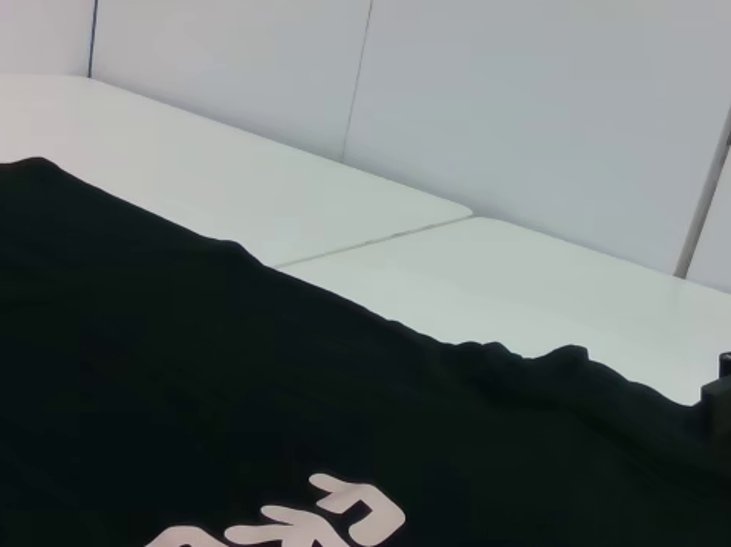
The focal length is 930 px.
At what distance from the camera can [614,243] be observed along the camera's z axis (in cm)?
87.4

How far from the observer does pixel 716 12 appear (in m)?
0.79

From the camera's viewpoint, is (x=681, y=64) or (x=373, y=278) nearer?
(x=373, y=278)

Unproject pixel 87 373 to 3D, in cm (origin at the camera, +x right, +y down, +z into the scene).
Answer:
(-13.1, 4.8, 44.2)

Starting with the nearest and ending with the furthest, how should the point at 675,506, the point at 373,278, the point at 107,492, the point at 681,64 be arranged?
1. the point at 107,492
2. the point at 675,506
3. the point at 373,278
4. the point at 681,64

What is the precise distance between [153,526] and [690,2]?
2.164 ft

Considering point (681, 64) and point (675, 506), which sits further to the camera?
point (681, 64)

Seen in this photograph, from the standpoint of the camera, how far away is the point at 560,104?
86.9 centimetres

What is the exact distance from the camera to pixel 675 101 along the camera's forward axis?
2.694ft

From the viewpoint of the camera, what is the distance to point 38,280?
53.4 centimetres

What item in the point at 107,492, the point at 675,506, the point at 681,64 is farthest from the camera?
the point at 681,64

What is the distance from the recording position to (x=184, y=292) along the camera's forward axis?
56.1 cm

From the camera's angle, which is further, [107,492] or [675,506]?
[675,506]

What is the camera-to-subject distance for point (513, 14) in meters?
0.87

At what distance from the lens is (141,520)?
0.34m

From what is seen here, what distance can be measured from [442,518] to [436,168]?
0.60 metres

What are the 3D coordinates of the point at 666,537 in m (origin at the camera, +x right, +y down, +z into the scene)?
(0.130, 0.115, 0.405)

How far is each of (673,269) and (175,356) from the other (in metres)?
0.53

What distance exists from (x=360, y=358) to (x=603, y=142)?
0.43 metres

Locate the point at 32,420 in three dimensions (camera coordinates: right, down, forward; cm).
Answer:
(-14.0, 6.2, 39.4)

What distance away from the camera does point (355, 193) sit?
35.10 inches

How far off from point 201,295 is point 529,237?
405 millimetres

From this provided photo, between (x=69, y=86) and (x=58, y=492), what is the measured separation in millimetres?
787
